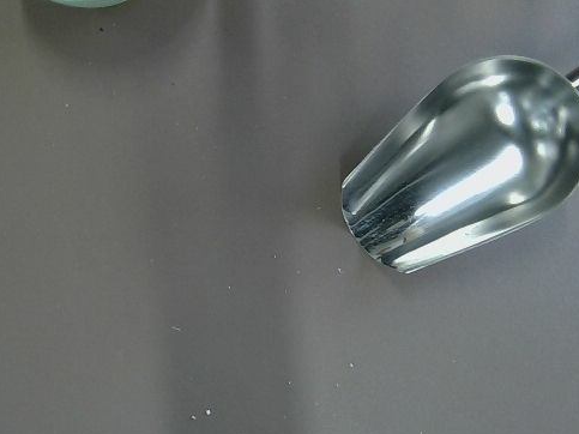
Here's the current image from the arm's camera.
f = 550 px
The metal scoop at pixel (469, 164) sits 33.6 centimetres from the camera.
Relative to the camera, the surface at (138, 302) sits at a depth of 37.8 centimetres.
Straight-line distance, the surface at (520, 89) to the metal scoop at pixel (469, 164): 5.2 centimetres.
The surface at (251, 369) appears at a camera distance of 37.0 centimetres.
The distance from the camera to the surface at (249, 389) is 37.0 centimetres.
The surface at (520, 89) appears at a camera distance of 33.0 centimetres.
